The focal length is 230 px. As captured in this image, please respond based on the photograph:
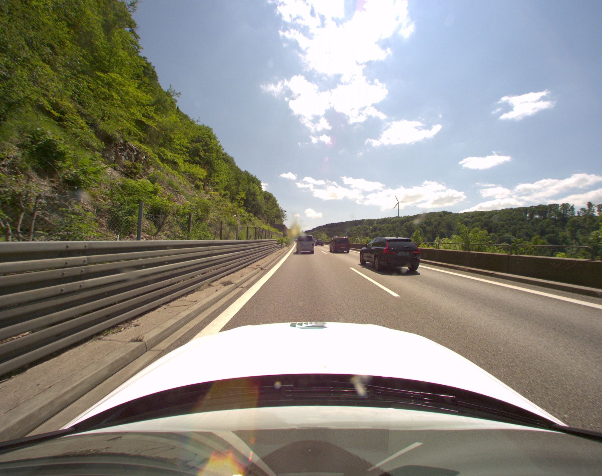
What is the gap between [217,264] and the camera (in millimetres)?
7587

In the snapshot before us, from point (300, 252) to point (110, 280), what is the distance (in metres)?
21.7

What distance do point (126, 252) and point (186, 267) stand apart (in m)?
1.92

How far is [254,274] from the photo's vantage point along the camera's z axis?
969 centimetres

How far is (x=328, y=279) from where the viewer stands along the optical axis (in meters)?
8.48

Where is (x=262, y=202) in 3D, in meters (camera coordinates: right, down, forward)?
(-12.44, -9.80, 66.10)

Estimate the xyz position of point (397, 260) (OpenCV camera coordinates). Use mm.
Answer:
(3926, 1014, 9563)

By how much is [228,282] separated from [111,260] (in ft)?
12.8

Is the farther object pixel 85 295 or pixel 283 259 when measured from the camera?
pixel 283 259

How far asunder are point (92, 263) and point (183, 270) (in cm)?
236

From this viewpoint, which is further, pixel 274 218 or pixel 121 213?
pixel 274 218

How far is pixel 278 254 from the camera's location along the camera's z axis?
20.4m

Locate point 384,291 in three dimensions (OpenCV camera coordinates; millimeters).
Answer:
(2229, 1531, 6356)

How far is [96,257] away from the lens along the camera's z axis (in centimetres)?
312

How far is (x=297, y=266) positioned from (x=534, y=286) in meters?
9.48

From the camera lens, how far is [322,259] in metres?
16.4

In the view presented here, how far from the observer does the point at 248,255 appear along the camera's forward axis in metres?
11.8

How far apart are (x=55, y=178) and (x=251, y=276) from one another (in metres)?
6.14

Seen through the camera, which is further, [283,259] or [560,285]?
[283,259]

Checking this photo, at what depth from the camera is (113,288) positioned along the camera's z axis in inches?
136

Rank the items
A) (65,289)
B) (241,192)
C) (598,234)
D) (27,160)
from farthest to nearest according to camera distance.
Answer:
(241,192), (598,234), (27,160), (65,289)

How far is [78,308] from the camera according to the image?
2916 millimetres

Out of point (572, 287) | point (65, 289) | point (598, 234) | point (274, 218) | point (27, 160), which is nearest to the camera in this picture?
point (65, 289)
